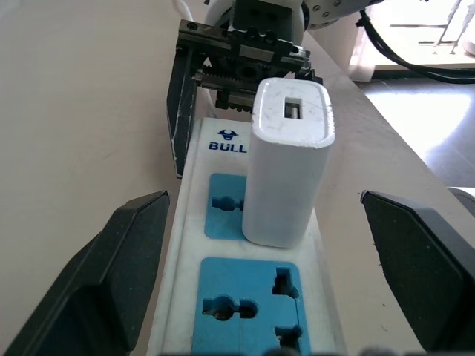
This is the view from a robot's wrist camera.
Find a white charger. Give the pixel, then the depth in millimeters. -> x=289, y=159, 82 millimeters
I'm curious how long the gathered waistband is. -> I'd need a view that shows the gathered waistband, and this one doesn't.
